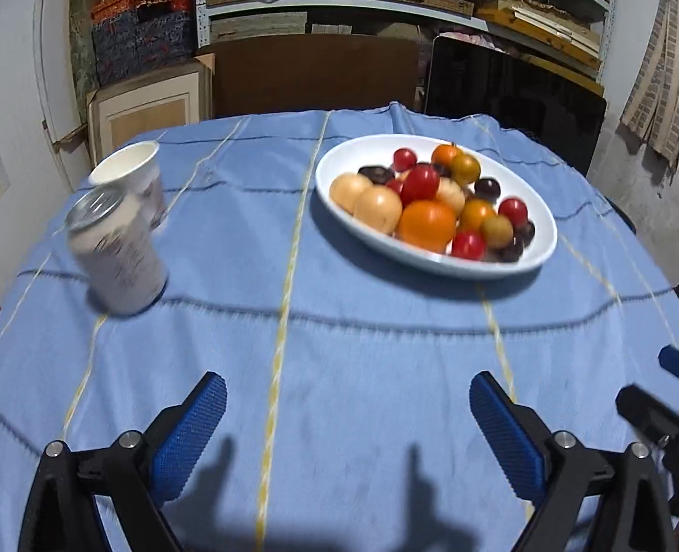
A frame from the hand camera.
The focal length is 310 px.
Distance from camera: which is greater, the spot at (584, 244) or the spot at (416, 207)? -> I'd go with the spot at (584, 244).
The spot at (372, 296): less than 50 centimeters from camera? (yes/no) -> yes
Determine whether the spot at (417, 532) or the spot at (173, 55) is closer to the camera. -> It's the spot at (417, 532).
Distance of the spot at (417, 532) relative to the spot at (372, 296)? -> 16.4 centimeters or so.
